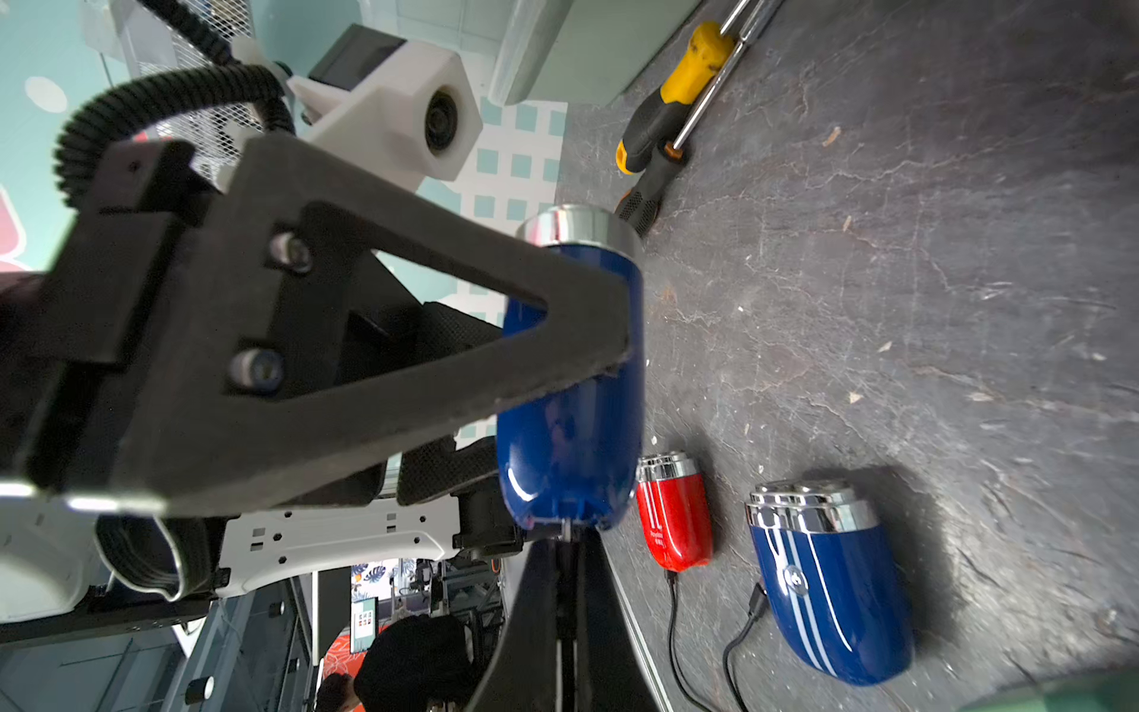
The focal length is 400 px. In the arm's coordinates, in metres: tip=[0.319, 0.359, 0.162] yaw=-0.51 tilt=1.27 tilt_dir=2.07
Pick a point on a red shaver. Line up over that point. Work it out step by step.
Red shaver: at (670, 480)
Where the gripper would land: (948, 504)
Error right in the image ≈ -0.132 m
Error up in the image ≈ -0.021 m (as if seen from straight overhead; perspective puts the point's pixel above the landing spot)
Image right, in the arm's axes = (cos(yaw), sin(yaw)) = (cos(-0.51), sin(-0.51)) = (0.873, -0.488)
Image up, in the arm's axes = (-sin(yaw), cos(yaw)) = (0.488, 0.873)
Move = error right · image right + error up · image up = -0.132 · (0.873, -0.488) + (-0.021) · (0.488, 0.873) = (-0.125, 0.046) m
New position = tip + move = (0.319, 0.359) + (-0.125, 0.046) = (0.194, 0.405) m
Distance to move = √((-0.125)² + 0.046²) = 0.133 m
Lined up before moving (within 0.02 m)? 0.133 ≥ 0.02, so no
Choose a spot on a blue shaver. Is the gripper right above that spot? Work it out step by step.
Blue shaver: at (840, 606)
Where the gripper would land: (948, 504)
Error right in the image ≈ -0.023 m
Error up in the image ≈ -0.041 m
Image right, in the arm's axes = (cos(yaw), sin(yaw)) = (cos(-0.51), sin(-0.51)) = (0.873, -0.488)
Image up, in the arm's axes = (-sin(yaw), cos(yaw)) = (0.488, 0.873)
Move = error right · image right + error up · image up = -0.023 · (0.873, -0.488) + (-0.041) · (0.488, 0.873) = (-0.040, -0.025) m
New position = tip + move = (0.319, 0.359) + (-0.040, -0.025) = (0.279, 0.334) m
Distance to move = √((-0.040)² + (-0.025)²) = 0.047 m
Lined up (within 0.02 m)? 0.047 ≥ 0.02, so no
